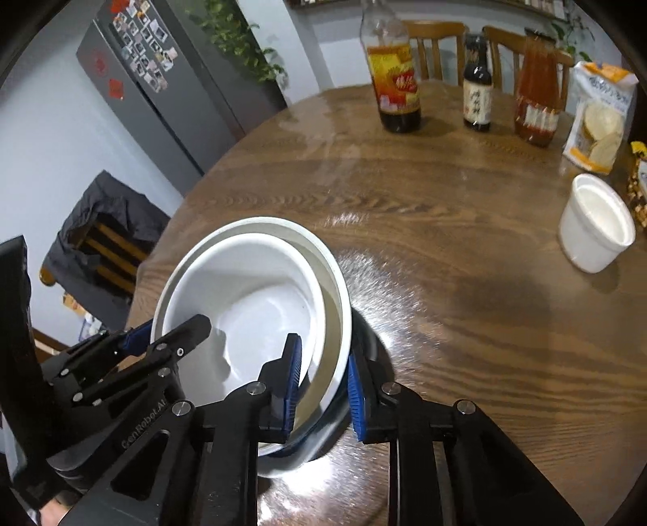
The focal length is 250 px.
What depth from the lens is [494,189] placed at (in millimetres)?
216

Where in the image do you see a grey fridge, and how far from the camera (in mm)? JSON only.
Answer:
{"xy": [162, 93], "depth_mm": 771}

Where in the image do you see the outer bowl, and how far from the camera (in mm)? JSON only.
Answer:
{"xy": [338, 283], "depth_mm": 121}

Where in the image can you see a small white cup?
(595, 223)

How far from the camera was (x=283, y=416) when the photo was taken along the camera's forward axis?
0.069m

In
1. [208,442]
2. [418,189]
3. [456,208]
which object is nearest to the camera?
[208,442]

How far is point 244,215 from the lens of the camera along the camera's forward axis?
0.312m

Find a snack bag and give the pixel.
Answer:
(599,117)

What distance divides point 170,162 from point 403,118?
5.183 feet

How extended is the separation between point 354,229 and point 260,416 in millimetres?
205

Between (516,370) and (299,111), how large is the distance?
22.41 inches

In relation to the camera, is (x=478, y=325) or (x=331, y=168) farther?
(x=331, y=168)

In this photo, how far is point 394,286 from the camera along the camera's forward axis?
20.2 centimetres

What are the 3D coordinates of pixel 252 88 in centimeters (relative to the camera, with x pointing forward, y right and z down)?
(96.9, -34.8, -96.4)

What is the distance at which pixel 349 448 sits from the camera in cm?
14.9

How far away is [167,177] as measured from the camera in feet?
4.783

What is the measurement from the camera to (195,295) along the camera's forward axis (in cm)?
16.2

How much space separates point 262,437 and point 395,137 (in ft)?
1.213

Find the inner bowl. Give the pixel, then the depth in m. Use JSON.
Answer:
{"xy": [251, 300], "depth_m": 0.174}

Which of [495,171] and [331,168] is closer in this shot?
[495,171]

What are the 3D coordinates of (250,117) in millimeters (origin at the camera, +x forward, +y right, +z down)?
(1036, -360, -808)

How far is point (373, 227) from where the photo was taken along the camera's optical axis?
0.782 feet
